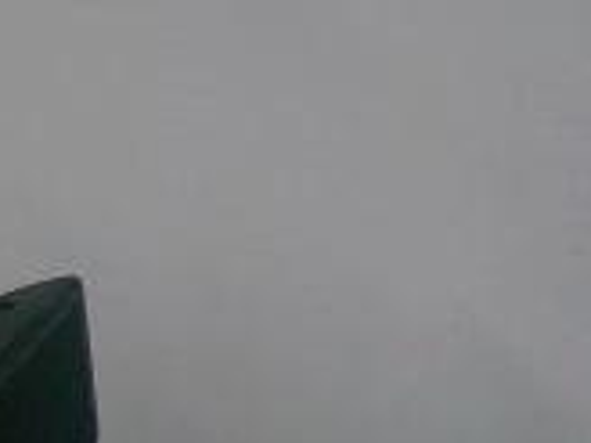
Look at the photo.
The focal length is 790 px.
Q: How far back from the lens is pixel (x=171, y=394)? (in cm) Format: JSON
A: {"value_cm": 15.8}
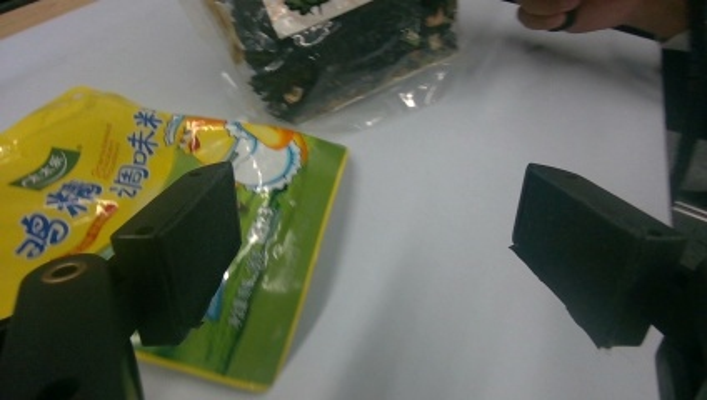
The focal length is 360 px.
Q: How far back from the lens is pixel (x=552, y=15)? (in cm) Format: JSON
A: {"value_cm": 27.6}
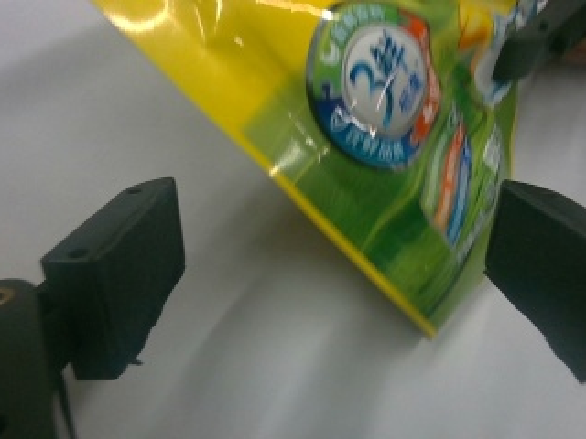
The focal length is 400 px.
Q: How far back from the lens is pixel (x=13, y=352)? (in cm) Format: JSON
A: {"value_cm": 5.7}
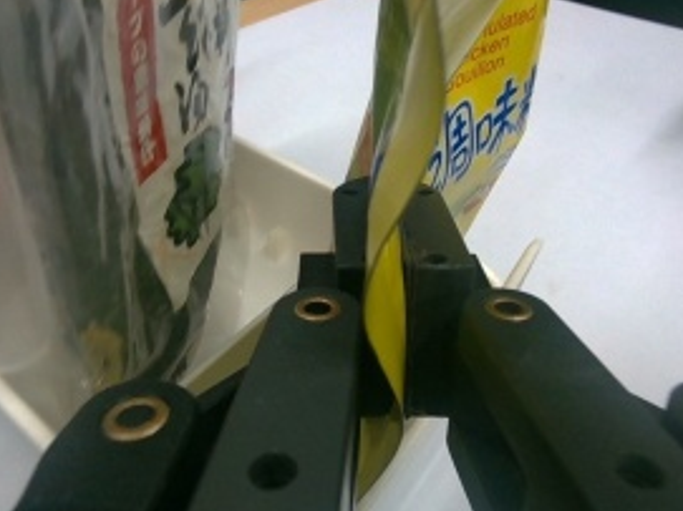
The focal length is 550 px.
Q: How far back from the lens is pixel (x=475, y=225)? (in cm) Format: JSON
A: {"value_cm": 29.7}
